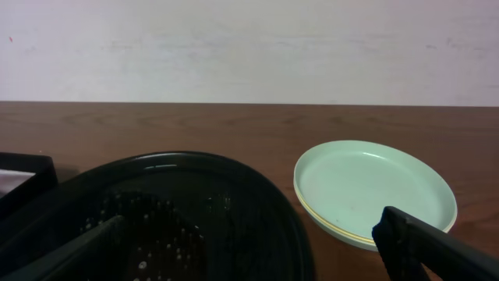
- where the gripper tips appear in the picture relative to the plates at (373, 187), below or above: below
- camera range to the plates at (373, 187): 13 in
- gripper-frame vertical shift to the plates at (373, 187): down 5 in
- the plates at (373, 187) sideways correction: right 7 in
